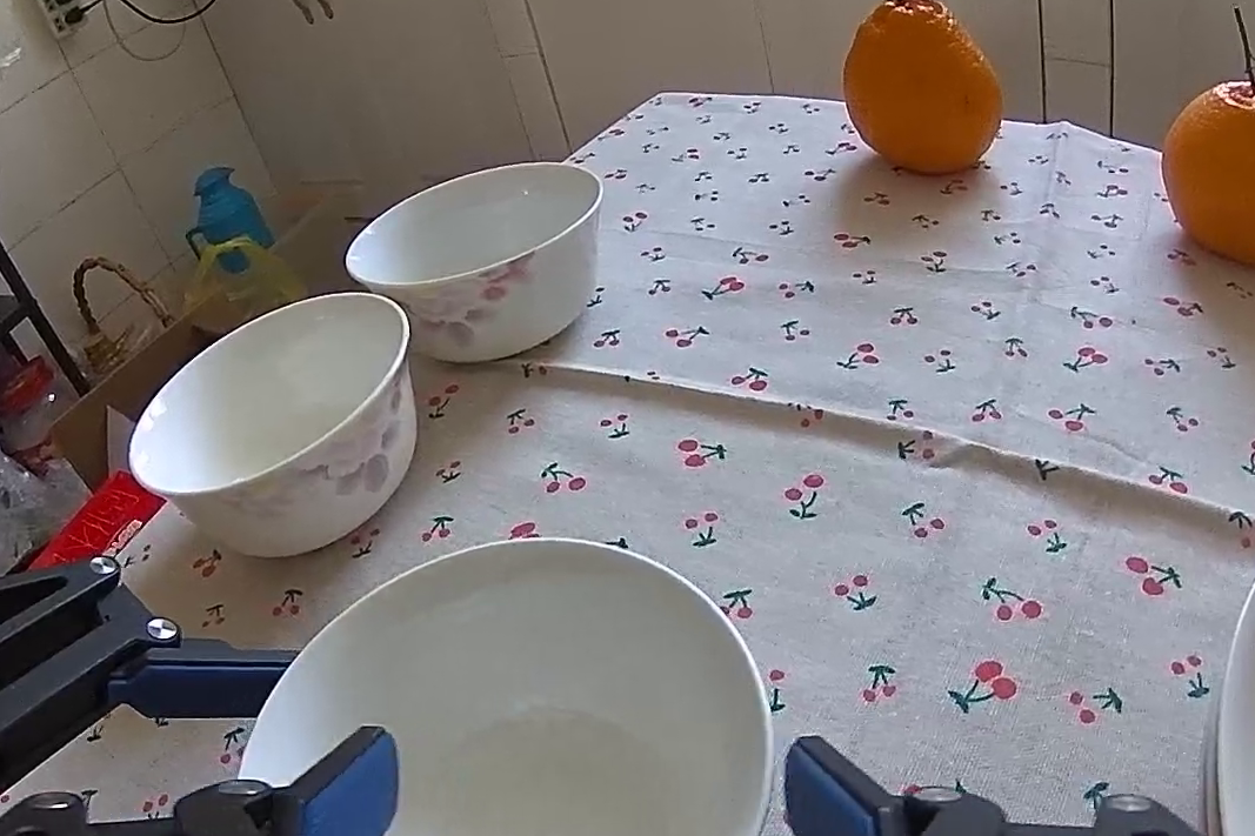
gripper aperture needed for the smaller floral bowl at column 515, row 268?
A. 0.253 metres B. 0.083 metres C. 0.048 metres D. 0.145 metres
B. 0.083 metres
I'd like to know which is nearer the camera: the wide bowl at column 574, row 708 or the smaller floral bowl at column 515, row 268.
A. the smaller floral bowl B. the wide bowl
B. the wide bowl
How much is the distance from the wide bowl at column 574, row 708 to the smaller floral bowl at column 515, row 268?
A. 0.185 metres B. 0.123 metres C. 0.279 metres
A. 0.185 metres
